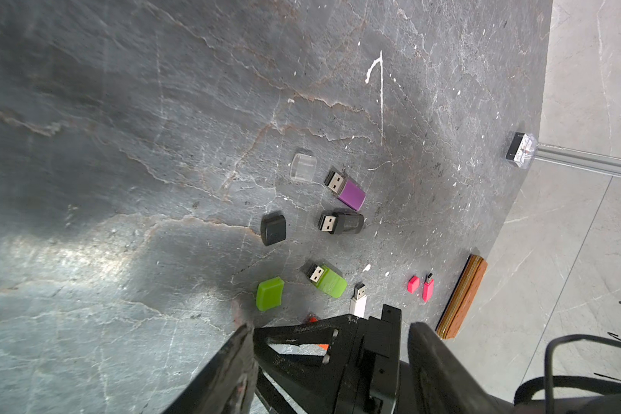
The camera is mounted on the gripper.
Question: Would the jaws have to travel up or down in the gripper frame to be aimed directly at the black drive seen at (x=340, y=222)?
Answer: For pointing at the black drive seen at (x=340, y=222), the required vertical shift in the gripper frame is down.

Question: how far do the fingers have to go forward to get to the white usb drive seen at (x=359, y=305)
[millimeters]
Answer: 137 mm from the fingertips.

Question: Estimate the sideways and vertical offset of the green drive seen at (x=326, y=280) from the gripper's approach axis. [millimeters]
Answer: Aligning the claw with the green drive seen at (x=326, y=280) in the gripper's own frame takes 5 mm left and 72 mm down.

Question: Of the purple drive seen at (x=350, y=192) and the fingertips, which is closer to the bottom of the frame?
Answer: The fingertips are closer to the bottom edge than the purple drive seen at (x=350, y=192).

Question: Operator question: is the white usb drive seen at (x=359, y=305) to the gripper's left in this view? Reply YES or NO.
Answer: NO

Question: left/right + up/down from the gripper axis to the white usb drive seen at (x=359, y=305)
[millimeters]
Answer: It's 29 mm right and 138 mm down in the gripper's frame.

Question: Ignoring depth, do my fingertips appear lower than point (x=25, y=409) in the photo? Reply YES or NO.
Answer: NO.

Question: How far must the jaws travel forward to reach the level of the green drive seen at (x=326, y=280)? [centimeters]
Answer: Something like 10.3 cm.

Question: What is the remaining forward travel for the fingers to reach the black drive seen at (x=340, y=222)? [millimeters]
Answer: Approximately 114 mm.

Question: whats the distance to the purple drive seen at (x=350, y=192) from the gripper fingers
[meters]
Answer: Estimated at 0.124 m.

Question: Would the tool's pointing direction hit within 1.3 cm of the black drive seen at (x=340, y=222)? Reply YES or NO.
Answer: NO

